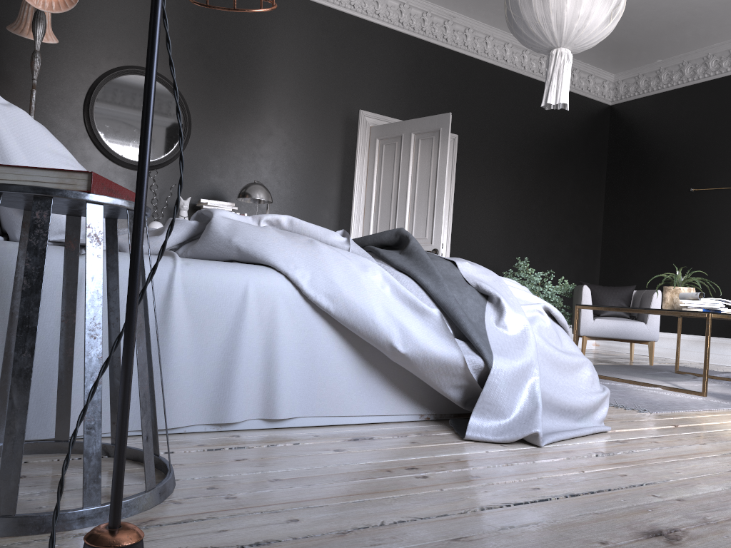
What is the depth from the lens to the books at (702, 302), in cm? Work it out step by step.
Edge pixels: (680, 302), (723, 302)
Physical size across the line of sight ≈ 31.5 cm
Size in pixels = 723 - 680 = 43 px
Focal length ≈ 630 px
Distance = focal length * physical size / size in pixels = 630 * 31.5 / 43 = 461.5 cm
